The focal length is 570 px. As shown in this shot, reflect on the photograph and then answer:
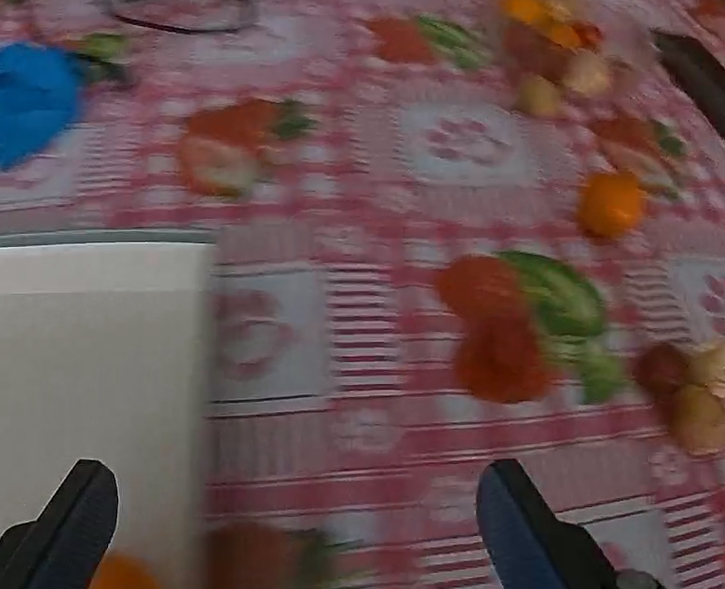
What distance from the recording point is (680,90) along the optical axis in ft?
1.306

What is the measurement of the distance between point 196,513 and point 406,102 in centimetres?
26.8

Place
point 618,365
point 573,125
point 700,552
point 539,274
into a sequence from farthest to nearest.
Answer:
1. point 573,125
2. point 539,274
3. point 618,365
4. point 700,552

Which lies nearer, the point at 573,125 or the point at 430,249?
the point at 430,249

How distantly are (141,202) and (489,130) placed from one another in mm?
202

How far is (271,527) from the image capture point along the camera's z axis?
18.3cm

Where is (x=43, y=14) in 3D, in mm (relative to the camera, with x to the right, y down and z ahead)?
(-273, -253, 404)

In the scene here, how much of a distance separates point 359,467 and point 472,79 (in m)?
0.272

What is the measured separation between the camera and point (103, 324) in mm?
222

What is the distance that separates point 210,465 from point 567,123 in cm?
29.5

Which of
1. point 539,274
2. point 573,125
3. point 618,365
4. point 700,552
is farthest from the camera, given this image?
point 573,125

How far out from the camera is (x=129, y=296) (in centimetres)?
23.1

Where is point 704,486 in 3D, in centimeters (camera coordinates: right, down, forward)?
(14.9, 7.9, 20.4)

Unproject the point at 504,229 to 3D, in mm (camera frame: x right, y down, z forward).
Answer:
(71, -32, 278)

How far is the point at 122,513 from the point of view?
0.176m

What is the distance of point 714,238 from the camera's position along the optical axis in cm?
29.5

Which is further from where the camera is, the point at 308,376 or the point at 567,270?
the point at 567,270

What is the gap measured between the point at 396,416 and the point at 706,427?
131 millimetres

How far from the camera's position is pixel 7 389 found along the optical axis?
0.653 ft

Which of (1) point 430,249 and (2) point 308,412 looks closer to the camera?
(2) point 308,412

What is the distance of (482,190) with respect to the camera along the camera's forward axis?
11.56 inches

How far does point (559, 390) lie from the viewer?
0.227 metres

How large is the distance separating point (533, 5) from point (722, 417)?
0.287 metres
